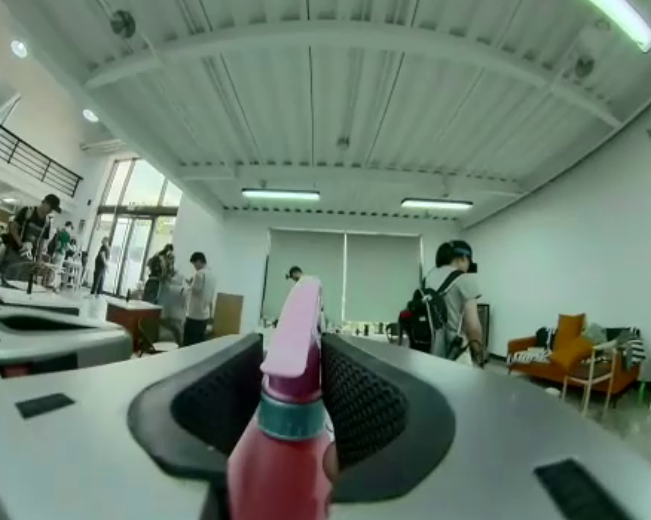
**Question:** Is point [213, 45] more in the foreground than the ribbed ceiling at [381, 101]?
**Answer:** yes

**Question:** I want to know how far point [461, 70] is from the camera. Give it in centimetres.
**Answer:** It's 137.2 cm away.

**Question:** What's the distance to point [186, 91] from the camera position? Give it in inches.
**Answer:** The depth is 61.0 in.

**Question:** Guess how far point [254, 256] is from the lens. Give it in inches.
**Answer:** Around 192.5 in.

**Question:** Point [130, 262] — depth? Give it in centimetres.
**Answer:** I'd say 474.1 cm.

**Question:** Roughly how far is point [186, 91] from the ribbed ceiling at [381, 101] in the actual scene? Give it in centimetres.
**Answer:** The distance is about 194.5 cm.

